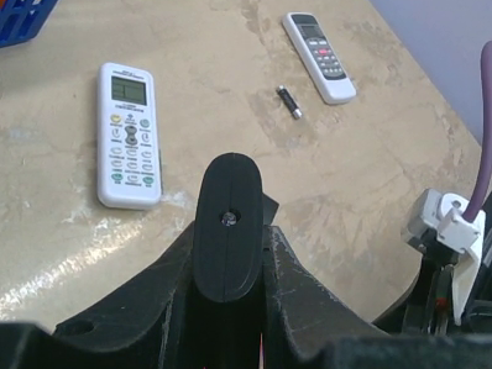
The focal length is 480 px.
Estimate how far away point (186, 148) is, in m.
0.446
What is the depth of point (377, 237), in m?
0.536
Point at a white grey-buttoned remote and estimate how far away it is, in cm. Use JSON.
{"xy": [129, 170], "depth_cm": 37.7}
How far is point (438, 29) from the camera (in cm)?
78.7
